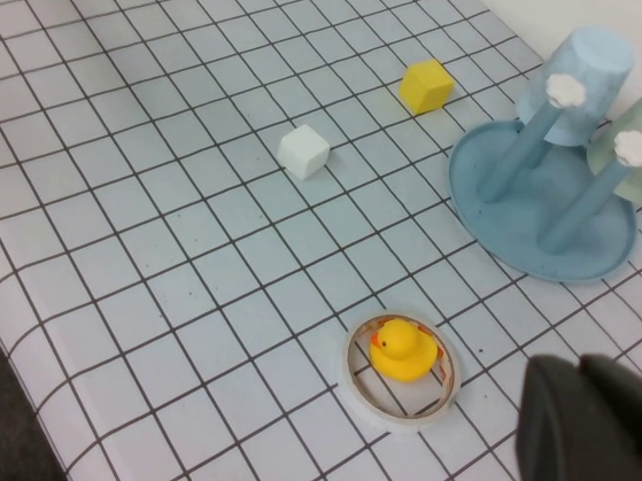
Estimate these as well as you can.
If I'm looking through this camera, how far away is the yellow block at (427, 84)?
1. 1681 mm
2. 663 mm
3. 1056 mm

2.

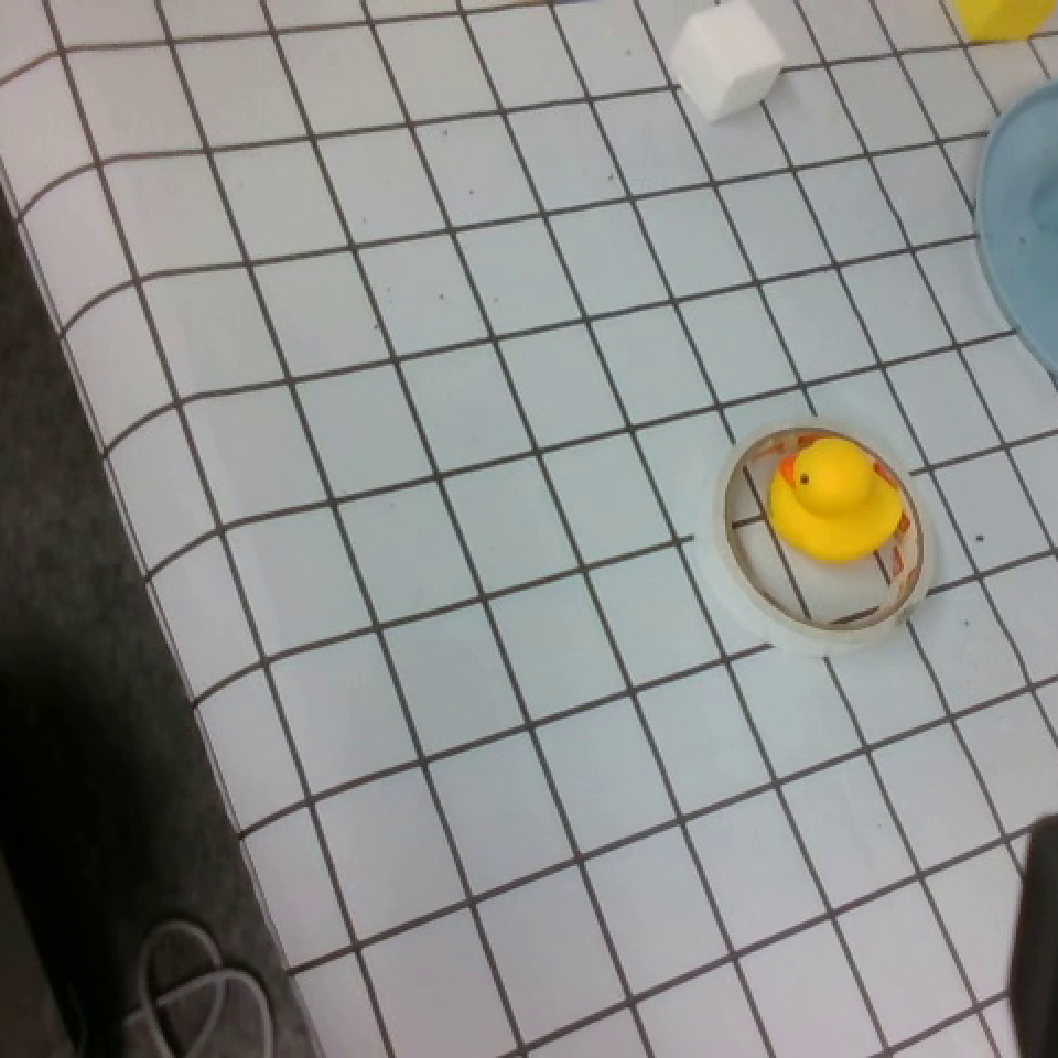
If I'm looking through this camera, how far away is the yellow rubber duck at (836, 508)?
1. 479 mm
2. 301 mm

1.

